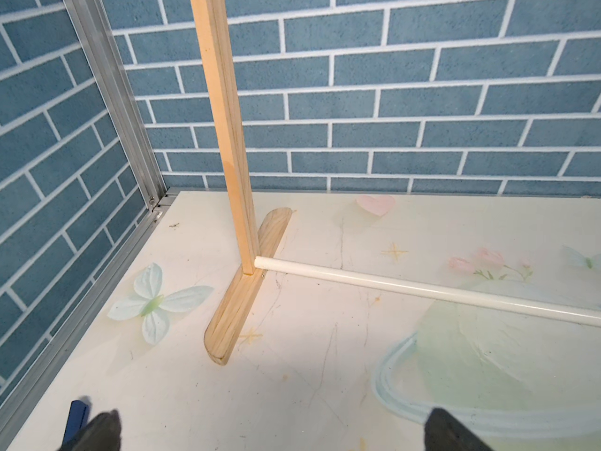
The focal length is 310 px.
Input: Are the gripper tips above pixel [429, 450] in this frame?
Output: yes
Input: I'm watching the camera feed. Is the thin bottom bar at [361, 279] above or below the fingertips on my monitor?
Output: above
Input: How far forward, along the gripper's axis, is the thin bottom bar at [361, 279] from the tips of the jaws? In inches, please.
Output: 9.0 inches
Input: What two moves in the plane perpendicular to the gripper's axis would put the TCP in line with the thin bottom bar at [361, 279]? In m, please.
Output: 0.100 metres to the right, 0.109 metres down
